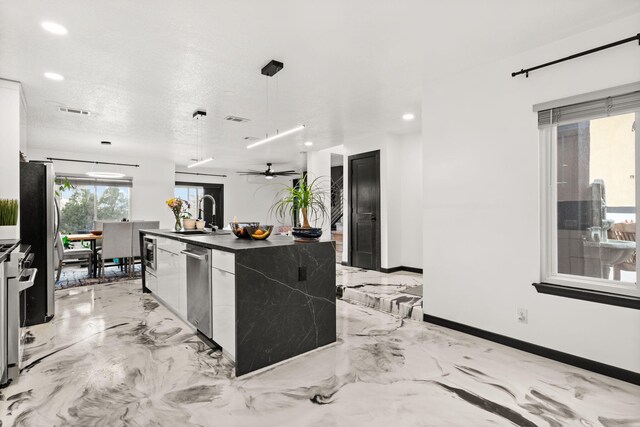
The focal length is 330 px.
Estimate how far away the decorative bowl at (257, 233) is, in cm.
288.9
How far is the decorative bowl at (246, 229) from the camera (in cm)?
301.2
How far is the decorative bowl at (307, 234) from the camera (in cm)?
274.0
